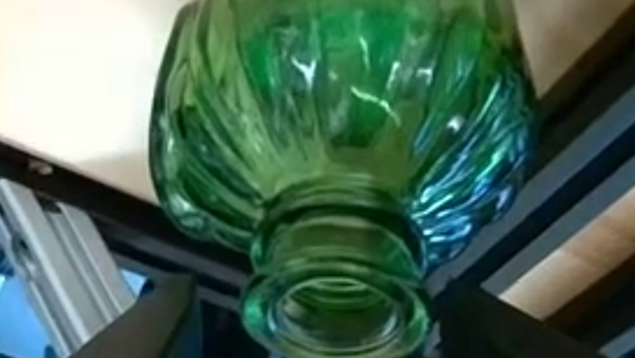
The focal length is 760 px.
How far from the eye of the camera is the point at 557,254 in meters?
0.211

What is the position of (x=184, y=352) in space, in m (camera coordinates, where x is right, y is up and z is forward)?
(-0.015, -0.019, 0.084)

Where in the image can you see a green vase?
[340,159]

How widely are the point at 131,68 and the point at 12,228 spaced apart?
0.177 ft

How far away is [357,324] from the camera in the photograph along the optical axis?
0.329 feet

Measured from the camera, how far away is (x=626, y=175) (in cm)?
18.3

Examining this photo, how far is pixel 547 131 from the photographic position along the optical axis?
0.603 feet

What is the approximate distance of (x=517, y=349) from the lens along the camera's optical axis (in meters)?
0.088

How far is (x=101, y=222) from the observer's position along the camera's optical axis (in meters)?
0.202

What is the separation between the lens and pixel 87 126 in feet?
0.642

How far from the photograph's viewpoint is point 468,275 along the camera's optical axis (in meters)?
0.215

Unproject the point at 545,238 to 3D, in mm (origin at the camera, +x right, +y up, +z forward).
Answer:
(58, -15, 200)
